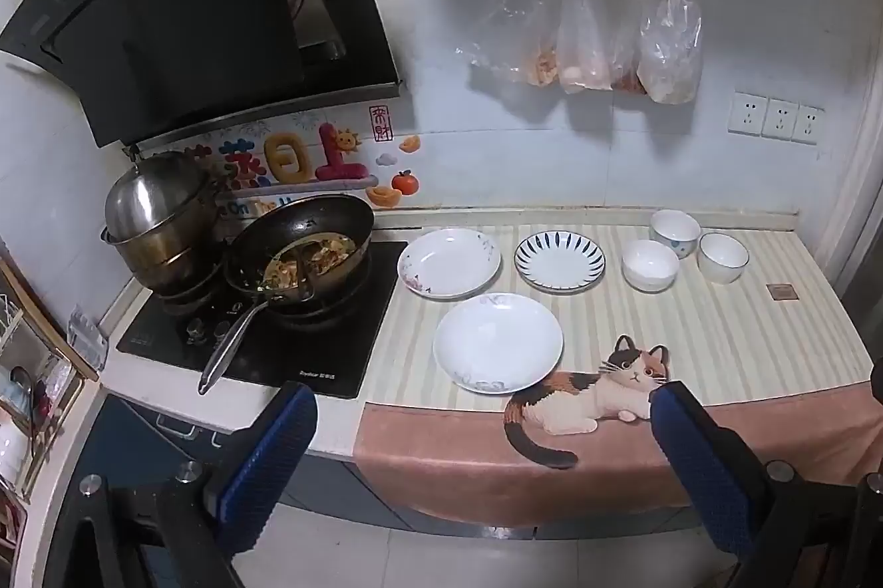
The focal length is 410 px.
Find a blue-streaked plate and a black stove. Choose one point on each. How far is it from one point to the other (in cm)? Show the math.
Blue-streaked plate: at (557, 262), depth ≈ 86.5 cm
Black stove: at (325, 349), depth ≈ 72.1 cm
Difference across the image ≈ 48.4 cm
Depth difference = 86.5 − 72.1 = 14.4 cm
Distance = √(difference across the image² + depth difference²) = √(48.4² + 14.4²) = 50.5 cm
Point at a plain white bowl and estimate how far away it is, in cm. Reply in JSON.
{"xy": [724, 256], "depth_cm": 80.0}
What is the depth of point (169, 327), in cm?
78.0
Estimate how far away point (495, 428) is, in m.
0.593
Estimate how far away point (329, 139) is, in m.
0.874
